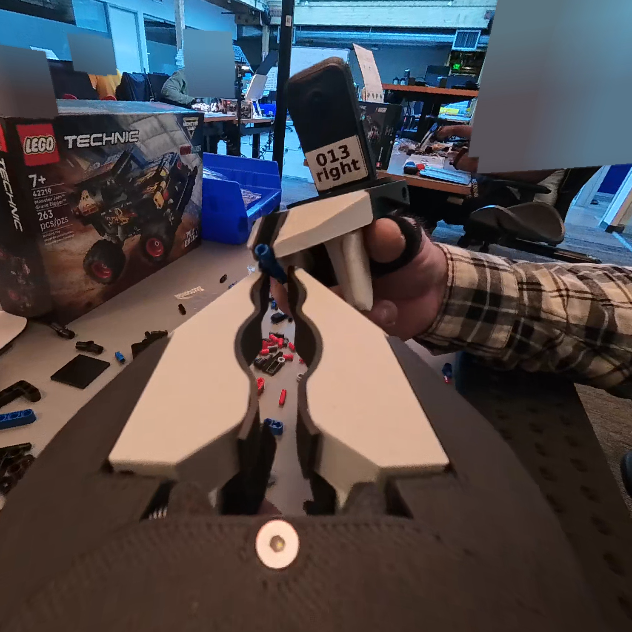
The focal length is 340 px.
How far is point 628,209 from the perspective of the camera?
360.4 centimetres

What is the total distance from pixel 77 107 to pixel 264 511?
37.6 centimetres

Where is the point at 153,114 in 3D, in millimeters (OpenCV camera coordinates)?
(-177, -220, 346)

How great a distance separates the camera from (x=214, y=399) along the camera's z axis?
7.5 centimetres

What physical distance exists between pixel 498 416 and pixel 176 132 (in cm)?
44.0

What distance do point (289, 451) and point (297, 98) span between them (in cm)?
24.3

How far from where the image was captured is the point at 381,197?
171 millimetres

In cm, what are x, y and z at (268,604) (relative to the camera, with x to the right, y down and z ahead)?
(-0.6, 3.6, 4.4)

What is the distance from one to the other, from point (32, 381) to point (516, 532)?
1.102 ft

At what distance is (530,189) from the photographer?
165.6cm

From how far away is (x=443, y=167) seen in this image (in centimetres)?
179.1

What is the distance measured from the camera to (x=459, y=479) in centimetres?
6.5

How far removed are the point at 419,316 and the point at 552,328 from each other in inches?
4.74

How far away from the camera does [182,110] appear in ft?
1.30

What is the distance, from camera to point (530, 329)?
0.30 meters

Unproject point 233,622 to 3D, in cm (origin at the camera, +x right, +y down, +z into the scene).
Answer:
(-1.1, 3.7, 4.2)

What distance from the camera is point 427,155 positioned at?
2.19 m

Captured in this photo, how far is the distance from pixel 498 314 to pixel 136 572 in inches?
11.68
